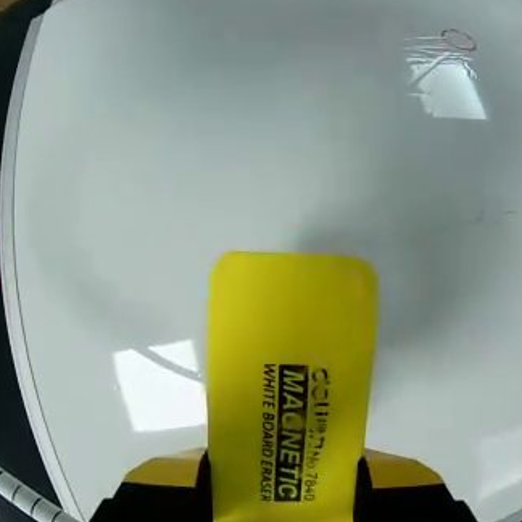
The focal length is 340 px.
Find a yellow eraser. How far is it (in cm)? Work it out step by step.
Position in the image: (292, 316)
Endpoints: (208, 407), (366, 413)
Size in the image = sqrt((366 - 208)^2 + (413 - 407)^2) = 158 px
True size ≈ 4.7 cm
Distance = focal length * true size / size in the image = 340 * 4.7 / 158 = 10.1 cm
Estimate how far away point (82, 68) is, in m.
0.184
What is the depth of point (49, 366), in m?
0.193
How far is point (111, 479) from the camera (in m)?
0.198
